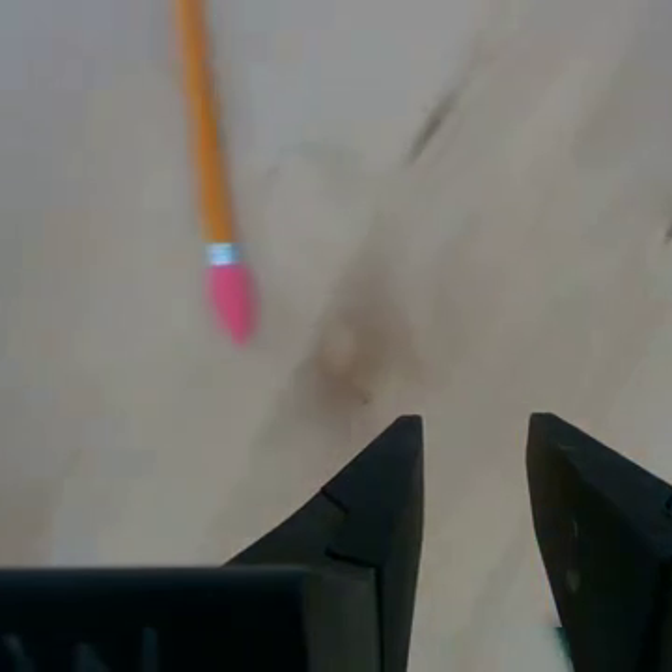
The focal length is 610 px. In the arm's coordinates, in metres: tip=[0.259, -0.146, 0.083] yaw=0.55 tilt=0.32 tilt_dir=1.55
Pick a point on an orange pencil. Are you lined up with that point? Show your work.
Orange pencil: pixel (230, 299)
Spot straight below the gripper: (399, 378)
Offset right in the picture ≈ -0.053 m
Offset up in the picture ≈ 0.027 m
Picture right, in the arm's axes = (cos(yaw), sin(yaw)) = (cos(0.55), sin(0.55)) = (0.853, 0.523)
Picture up, in the arm's axes = (-sin(yaw), cos(yaw)) = (-0.523, 0.853)
Move = offset right · picture right + offset up · picture up = -0.053 · (0.853, 0.523) + 0.027 · (-0.523, 0.853) = (-0.059, -0.005) m
Target = tip + move = (0.259, -0.146) + (-0.059, -0.005) = (0.200, -0.151) m
Length of the move = √((-0.059)² + (-0.005)²) = 0.059 m
Lined up (within 0.02 m)? 0.059 ≥ 0.02, so no
